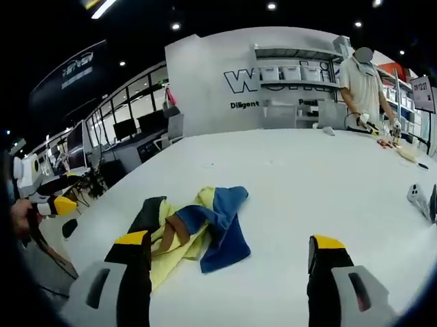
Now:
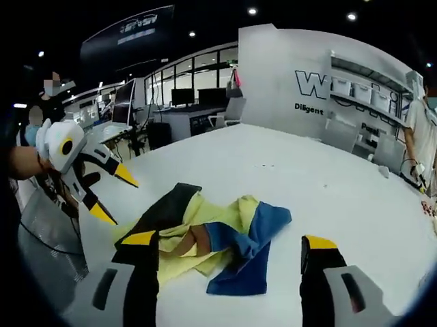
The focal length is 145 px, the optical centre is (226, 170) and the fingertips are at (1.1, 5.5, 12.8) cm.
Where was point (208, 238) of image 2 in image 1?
[183, 223]
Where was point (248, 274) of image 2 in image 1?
[229, 244]
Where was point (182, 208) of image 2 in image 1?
[156, 216]
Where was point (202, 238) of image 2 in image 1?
[178, 225]
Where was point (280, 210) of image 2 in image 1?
[235, 188]
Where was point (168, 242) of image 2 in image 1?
[154, 245]
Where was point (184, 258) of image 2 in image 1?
[171, 252]
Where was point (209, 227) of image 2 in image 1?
[181, 213]
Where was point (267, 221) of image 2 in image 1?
[227, 200]
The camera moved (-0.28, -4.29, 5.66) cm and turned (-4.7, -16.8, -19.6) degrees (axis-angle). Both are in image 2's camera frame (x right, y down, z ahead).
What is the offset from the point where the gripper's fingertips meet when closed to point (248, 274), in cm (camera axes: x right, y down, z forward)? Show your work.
Match in image 1: (229, 244)
Lens distortion: too large to triangulate
Depth ~ 17.7 cm
Right of the camera ~ 3.3 cm
Down from the camera ~ 16.0 cm
From the fingertips = (right, down, depth) - fingertips = (3.3, 16.0, 17.7) - (1.1, 5.5, 12.8) = (2.2, 10.5, 4.9) cm
Between the fingers? no
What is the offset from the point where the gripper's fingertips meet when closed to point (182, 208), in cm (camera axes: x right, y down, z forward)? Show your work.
Match in image 1: (156, 216)
Lens distortion: large, but it mostly cancels out here
Without the rotation = (156, 216) rotated by (4.7, 16.8, 19.6) degrees = (195, 183)
Disparity in y = 183 - 208 = -25 px
Pixels from centre = 183 - 170 = 13 px
Depth = (focal length * move down - pixels from centre * move ahead) / disparity = (145 * (-4.29) - 13 * 5.66) / (-25) = (-622.05 - 73.58) / (-25) = -695.63 / (-25) = 27.8 cm
Right of the camera ~ -9.0 cm
Down from the camera ~ 7.8 cm
From the fingertips = (right, down, depth) - fingertips = (-9.0, 7.8, 27.8) - (1.1, 5.5, 12.8) = (-10.1, 2.3, 15.0) cm
Between the fingers? no
